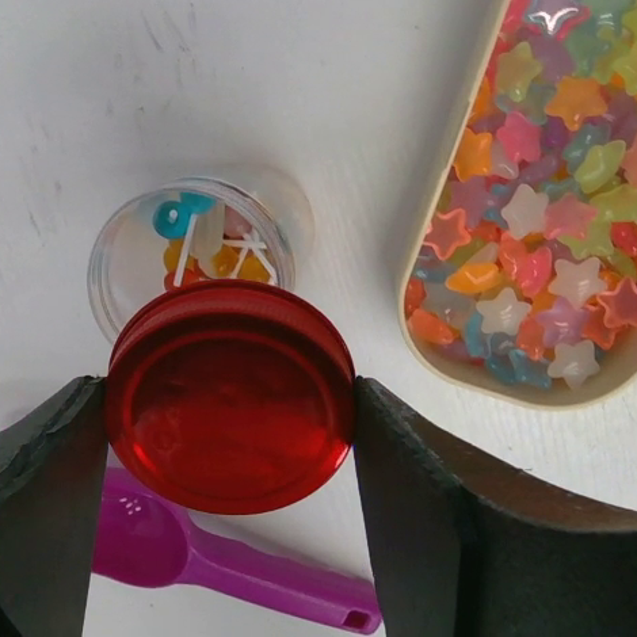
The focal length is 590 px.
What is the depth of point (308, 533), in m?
0.334
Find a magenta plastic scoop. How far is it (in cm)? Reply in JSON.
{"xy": [157, 552], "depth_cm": 32.0}
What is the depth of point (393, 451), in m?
0.106
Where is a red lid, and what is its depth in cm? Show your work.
Position in the image: (229, 405)
Opposite edges: (230, 279), (230, 512)
Size in pixels = 512 - 279 = 233 px
Actual size ≈ 5.6 cm
Depth = focal length * actual size / size in pixels = 590 * 5.6 / 233 = 14.2 cm
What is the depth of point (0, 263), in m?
0.327
